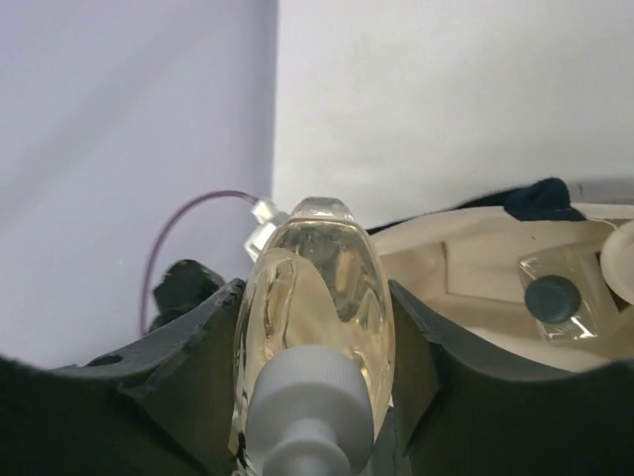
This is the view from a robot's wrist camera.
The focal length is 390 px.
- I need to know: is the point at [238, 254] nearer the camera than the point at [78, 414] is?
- No
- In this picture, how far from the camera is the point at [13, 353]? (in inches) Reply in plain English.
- Its depth is about 26.0 inches.
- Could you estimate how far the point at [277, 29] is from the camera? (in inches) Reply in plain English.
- Roughly 33.6 inches.
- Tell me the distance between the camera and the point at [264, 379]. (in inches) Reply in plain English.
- The depth is 4.2 inches.
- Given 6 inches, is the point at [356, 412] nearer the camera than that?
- Yes
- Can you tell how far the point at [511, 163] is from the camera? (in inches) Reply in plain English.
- 18.5 inches from the camera.
